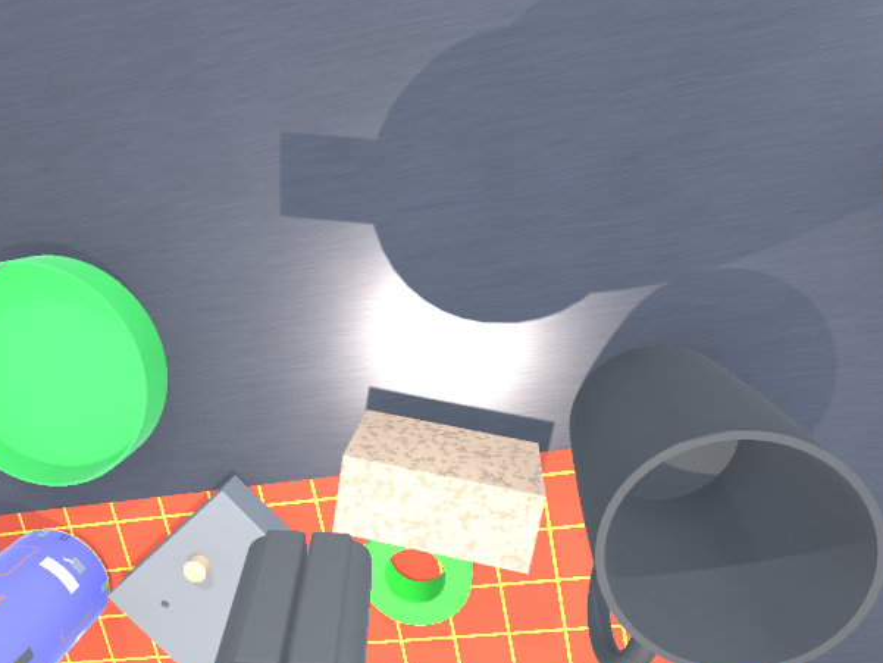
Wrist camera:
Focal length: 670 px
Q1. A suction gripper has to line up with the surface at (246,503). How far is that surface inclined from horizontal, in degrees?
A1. around 89°

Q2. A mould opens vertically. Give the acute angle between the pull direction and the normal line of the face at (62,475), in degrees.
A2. around 87°

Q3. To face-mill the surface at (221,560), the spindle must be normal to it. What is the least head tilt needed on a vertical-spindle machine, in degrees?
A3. around 0°

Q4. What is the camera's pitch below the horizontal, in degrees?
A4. around 76°

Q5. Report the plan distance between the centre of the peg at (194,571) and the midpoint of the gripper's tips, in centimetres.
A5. around 16.8 centimetres

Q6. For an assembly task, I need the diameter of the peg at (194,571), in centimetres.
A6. around 1.3 centimetres

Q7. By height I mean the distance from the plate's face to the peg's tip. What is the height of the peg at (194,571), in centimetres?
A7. around 0.6 centimetres

